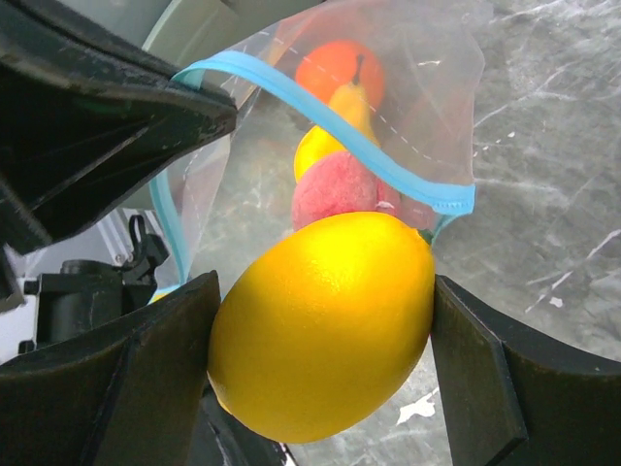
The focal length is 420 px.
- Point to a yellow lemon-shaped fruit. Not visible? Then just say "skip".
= (321, 320)
